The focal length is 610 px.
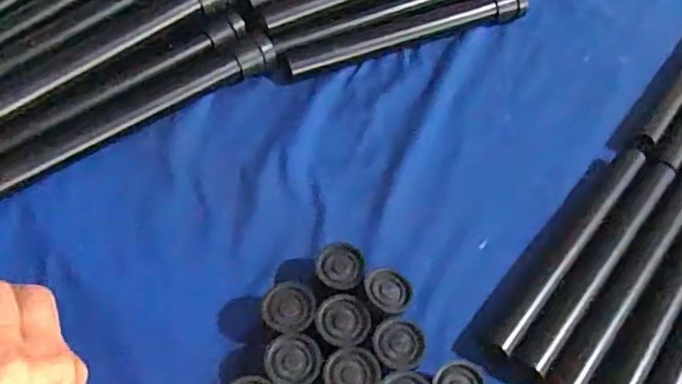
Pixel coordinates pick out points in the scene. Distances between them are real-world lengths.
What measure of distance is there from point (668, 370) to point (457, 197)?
195 mm

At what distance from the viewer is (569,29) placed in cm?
61.2

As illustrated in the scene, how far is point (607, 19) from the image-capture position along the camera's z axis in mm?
625

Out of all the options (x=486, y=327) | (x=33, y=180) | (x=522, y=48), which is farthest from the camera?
(x=522, y=48)

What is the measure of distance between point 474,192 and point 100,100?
30.9 cm

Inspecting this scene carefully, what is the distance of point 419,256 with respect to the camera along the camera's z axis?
45.5 centimetres

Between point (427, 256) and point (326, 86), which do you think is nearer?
point (427, 256)

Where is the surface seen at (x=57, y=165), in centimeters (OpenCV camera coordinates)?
(-21.3, -1.9, 46.7)

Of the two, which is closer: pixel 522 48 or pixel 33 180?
pixel 33 180

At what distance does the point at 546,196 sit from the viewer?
49.4cm

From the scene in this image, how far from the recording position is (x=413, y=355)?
0.38m

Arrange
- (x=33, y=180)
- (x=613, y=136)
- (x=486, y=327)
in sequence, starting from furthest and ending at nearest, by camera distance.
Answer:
(x=613, y=136)
(x=33, y=180)
(x=486, y=327)

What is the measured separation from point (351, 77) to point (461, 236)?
0.18 m

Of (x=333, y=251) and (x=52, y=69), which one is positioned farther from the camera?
(x=52, y=69)

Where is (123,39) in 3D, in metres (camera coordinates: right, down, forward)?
(-0.170, -0.119, 0.489)

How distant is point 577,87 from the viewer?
22.19 inches

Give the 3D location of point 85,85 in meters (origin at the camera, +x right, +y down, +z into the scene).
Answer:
(-0.200, -0.083, 0.489)

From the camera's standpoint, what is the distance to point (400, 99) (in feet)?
1.77

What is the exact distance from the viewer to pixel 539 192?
19.57 inches

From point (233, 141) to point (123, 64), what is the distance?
0.10 metres

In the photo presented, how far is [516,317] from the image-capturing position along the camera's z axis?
41.6cm

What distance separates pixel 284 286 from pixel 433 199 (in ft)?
0.49

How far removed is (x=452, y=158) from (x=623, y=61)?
21.6 cm
